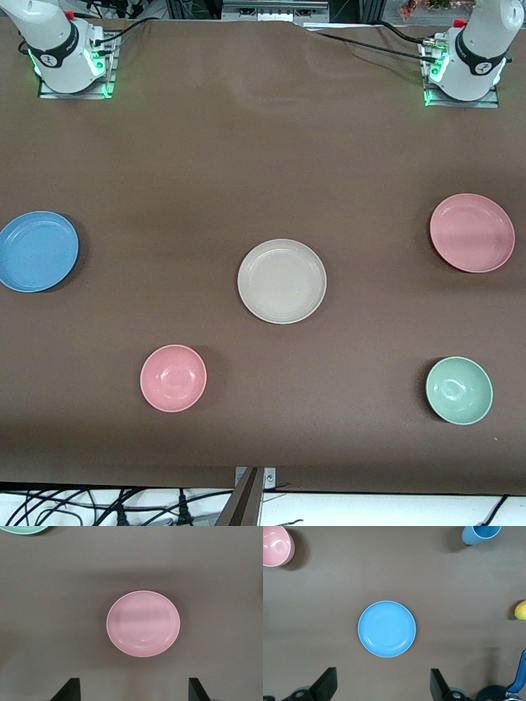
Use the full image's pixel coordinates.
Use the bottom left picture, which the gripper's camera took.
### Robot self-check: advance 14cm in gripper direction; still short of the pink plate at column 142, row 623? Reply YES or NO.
YES

